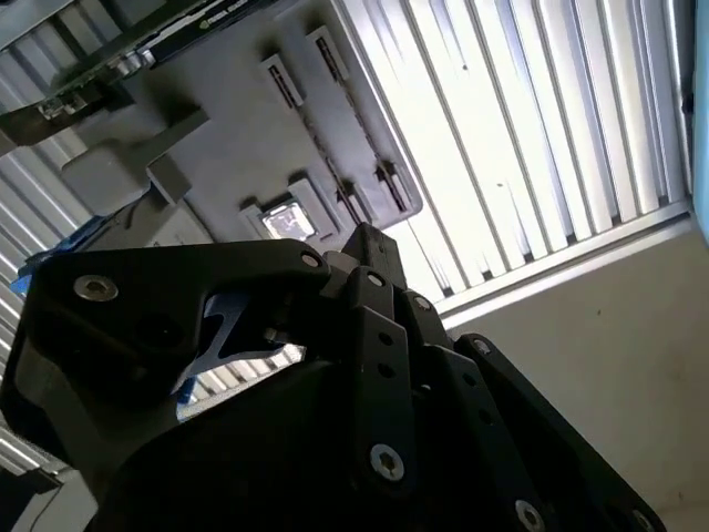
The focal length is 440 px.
The spot at pixel (194, 94) sits 315 mm from the camera.
The camera sees the spot at pixel (588, 123) at a depth of 338 mm.
Along the camera's viewing axis, the spot at pixel (547, 51) is 312 mm out.
The camera is separated from the spot at pixel (661, 413) by 518 mm.
